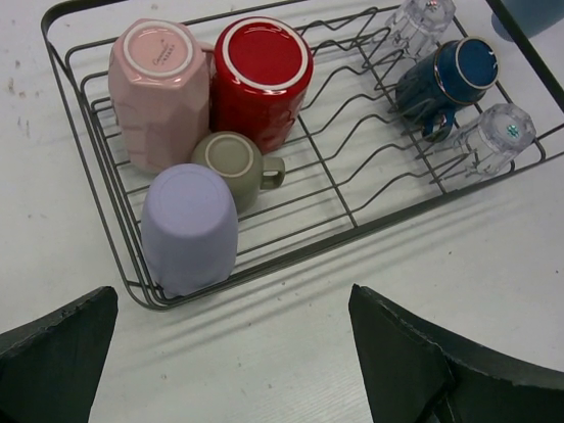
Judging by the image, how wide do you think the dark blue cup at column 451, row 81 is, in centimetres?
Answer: 6.2 centimetres
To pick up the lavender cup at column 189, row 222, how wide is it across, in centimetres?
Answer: 6.5 centimetres
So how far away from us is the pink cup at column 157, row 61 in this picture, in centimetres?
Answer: 27.3 centimetres
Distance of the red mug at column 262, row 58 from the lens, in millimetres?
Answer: 319 millimetres
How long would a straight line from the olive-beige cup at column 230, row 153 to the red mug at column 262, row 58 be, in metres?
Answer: 0.080 metres
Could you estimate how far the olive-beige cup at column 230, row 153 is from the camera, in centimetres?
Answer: 32.5 centimetres
